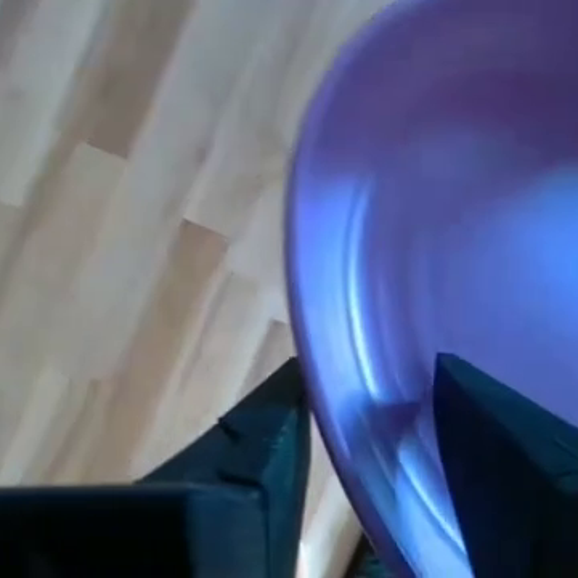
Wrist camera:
Exercise: find the lateral displacement from the fingertips to the purple plate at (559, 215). Report lengths in centimetres.
Answer: right 5.7
Still short of the purple plate after the jaws advance 4 cm straight ahead?
Answer: yep
In the wrist cam view, is the purple plate up or down from where the gripper points, and by how much? Report lengths in centimetres.
Answer: up 2.3
